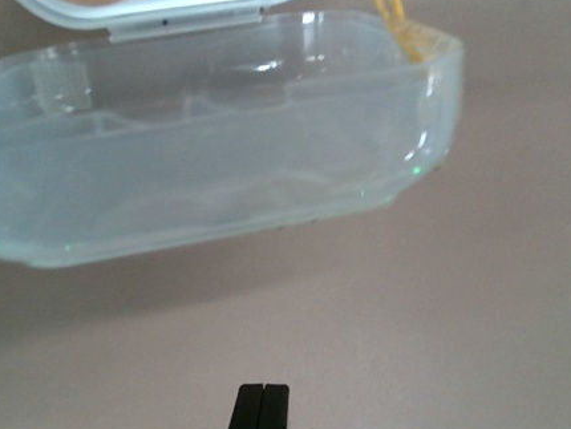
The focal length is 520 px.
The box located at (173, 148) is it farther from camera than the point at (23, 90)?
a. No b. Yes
a. No
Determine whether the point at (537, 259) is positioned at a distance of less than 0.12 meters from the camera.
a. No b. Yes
a. No
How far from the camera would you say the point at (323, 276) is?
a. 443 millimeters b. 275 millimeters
b. 275 millimeters
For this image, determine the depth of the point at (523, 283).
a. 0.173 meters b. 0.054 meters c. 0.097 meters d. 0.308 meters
d. 0.308 meters
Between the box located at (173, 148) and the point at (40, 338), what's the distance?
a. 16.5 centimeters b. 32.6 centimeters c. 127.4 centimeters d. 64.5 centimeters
a. 16.5 centimeters
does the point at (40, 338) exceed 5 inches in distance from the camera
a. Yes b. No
a. Yes
